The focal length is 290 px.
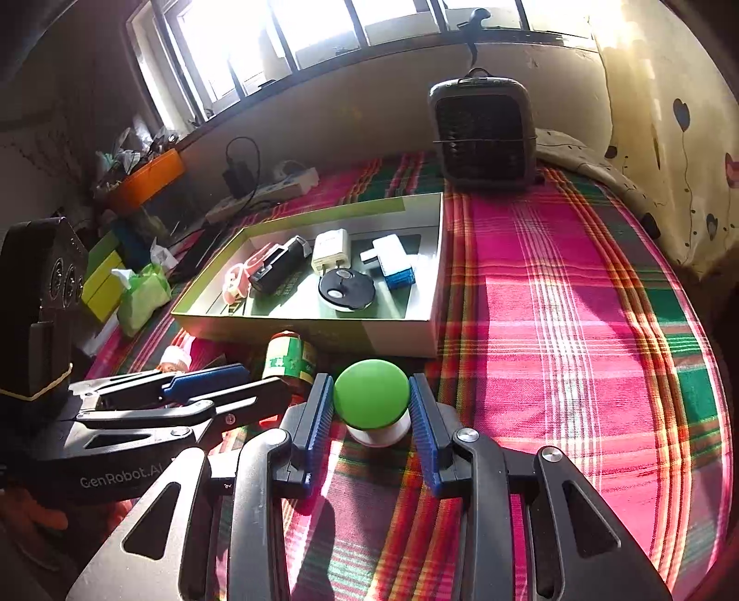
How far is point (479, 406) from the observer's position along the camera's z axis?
5.28 inches

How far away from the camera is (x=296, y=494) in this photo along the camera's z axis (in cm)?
6.3

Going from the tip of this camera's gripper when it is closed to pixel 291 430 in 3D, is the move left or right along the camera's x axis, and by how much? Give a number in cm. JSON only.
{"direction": "left", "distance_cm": 2.5}

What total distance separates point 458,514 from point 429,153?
19.33 inches

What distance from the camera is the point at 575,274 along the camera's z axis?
0.17m

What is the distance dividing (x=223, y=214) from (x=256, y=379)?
0.44 m

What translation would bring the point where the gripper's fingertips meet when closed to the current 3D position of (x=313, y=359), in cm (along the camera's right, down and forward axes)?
(-3.4, -0.7, 3.8)

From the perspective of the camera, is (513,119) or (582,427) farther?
(513,119)

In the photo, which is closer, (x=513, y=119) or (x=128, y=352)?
(x=513, y=119)

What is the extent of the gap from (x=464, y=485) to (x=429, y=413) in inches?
1.15

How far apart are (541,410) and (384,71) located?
1.654 feet

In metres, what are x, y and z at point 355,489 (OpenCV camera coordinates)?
(-0.006, 0.090, 0.122)

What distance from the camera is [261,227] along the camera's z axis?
0.31m

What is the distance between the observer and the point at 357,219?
0.27 m

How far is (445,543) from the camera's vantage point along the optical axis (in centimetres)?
9.1

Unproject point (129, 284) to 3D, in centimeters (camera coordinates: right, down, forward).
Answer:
(-32.7, -3.5, 28.7)

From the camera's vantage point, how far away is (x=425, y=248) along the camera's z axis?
23.6cm

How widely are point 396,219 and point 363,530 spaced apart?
0.25 metres

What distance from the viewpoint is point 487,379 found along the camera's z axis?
0.468 ft

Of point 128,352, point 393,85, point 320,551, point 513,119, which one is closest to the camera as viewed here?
point 320,551

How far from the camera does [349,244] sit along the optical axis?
0.861ft

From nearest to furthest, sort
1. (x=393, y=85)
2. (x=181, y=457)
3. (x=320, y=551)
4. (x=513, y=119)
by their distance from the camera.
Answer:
(x=181, y=457) → (x=320, y=551) → (x=513, y=119) → (x=393, y=85)

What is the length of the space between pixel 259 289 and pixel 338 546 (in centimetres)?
22.2

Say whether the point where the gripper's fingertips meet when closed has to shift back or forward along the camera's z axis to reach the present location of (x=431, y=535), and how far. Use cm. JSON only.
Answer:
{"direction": "back", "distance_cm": 3.3}

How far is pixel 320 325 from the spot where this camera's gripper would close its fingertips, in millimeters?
54

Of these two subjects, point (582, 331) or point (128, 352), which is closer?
point (582, 331)

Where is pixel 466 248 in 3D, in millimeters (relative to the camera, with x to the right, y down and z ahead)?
(83, -51, 223)
